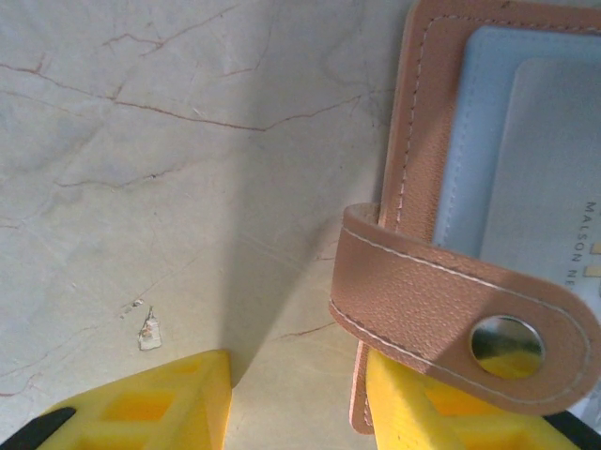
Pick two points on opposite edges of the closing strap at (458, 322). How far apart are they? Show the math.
True span ≈ 2.0 cm
Endpoints: (435, 377), (485, 262)
Apparent span = √((485 - 435)² + (377 - 262)²) = 125 px
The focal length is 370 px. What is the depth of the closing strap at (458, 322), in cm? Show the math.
Depth = focal length · true span / apparent span = 370 · 2.0 / 125 = 5.9 cm
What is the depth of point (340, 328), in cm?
9.1
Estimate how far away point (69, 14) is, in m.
0.07
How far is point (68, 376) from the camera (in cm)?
8.9
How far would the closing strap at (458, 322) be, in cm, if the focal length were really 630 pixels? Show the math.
Depth = focal length · true span / apparent span = 630 · 2.0 / 125 = 10.1 cm
